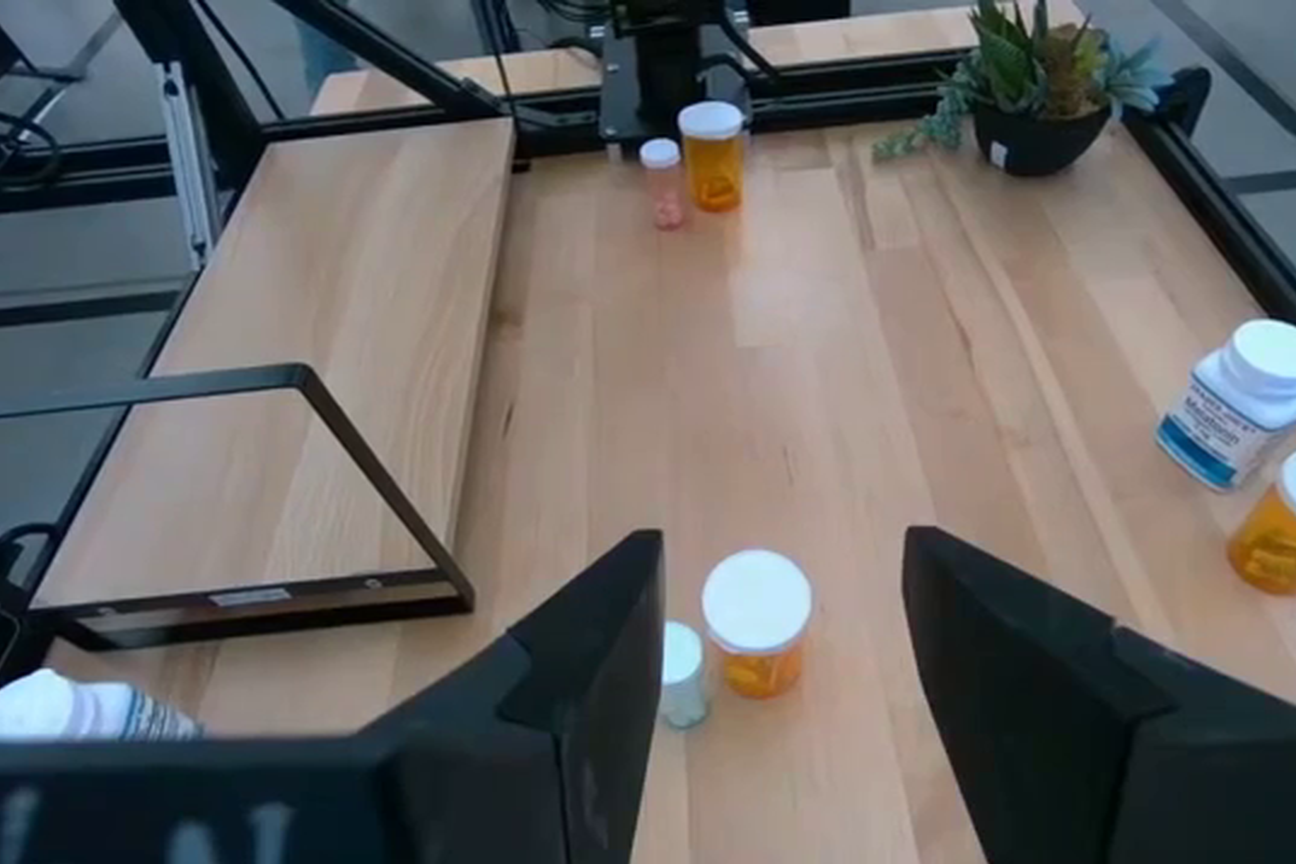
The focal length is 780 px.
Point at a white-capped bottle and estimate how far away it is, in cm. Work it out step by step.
Location: (1246, 401)
Edge pixels: (1202, 358), (1282, 435)
Apparent size = sqrt((1282 - 1202)^2 + (435 - 358)^2) = 111 px
Physical size ≈ 5.1 cm
Depth = focal length * physical size / apparent size = 780 * 5.1 / 111 = 35.8 cm
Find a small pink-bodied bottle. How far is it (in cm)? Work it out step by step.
Location: (662, 153)
Edge pixels: (657, 138), (673, 229)
Apparent size = sqrt((673 - 657)^2 + (229 - 138)^2) = 92 px
Physical size ≈ 6.5 cm
Depth = focal length * physical size / apparent size = 780 * 6.5 / 92 = 55.1 cm
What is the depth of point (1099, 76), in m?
0.53
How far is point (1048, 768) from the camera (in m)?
0.07
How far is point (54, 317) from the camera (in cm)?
192.2
